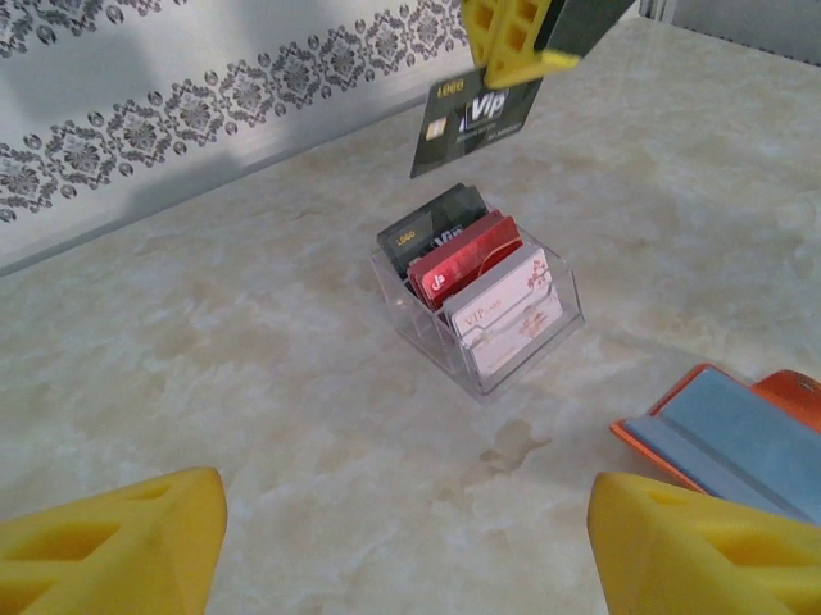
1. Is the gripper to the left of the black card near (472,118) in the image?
Yes
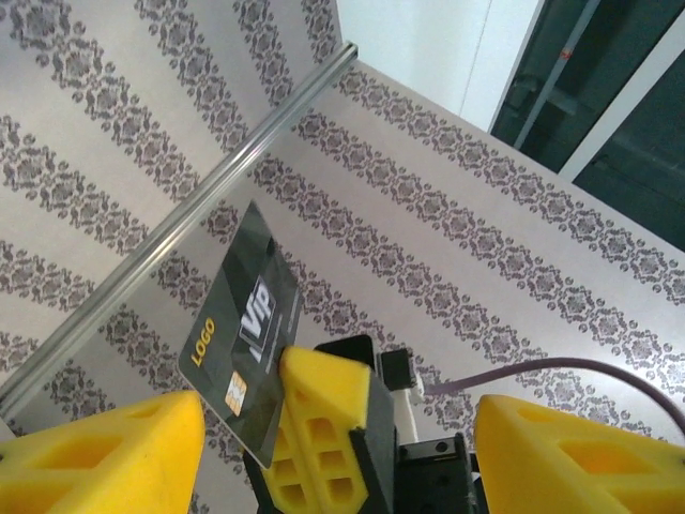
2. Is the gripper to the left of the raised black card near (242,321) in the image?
No
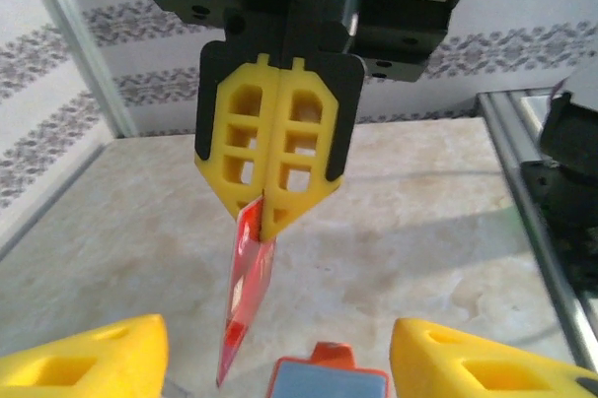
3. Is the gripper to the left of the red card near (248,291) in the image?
No
